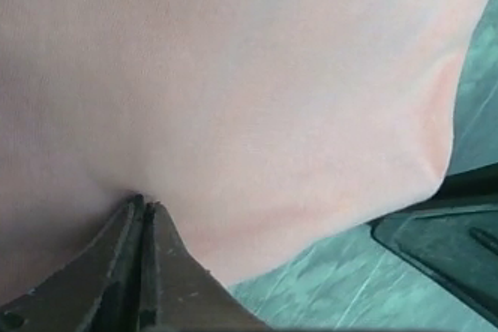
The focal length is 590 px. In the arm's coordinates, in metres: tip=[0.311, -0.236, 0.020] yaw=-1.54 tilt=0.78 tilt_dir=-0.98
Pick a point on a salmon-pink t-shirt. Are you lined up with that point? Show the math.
Salmon-pink t-shirt: pixel (65, 6)
Going straight down, the gripper lands at: (137, 209)
Offset right in the picture ≈ -0.016 m
Offset up in the picture ≈ 0.056 m
Picture right, in the arm's axes = (cos(yaw), sin(yaw)) = (cos(-1.54), sin(-1.54)) = (0.031, -1.000)
Picture up, in the arm's axes = (-sin(yaw), cos(yaw)) = (1.000, 0.031)
Move = offset right × picture right + offset up × picture up = -0.016 × (0.031, -1.000) + 0.056 × (1.000, 0.031) = (0.056, 0.018) m
Target = tip + move = (0.311, -0.236) + (0.056, 0.018) = (0.367, -0.218) m
Length of the move = √(0.056² + 0.018²) = 0.059 m
Lined up (within 0.02 m)? 0.059 ≥ 0.02, so no
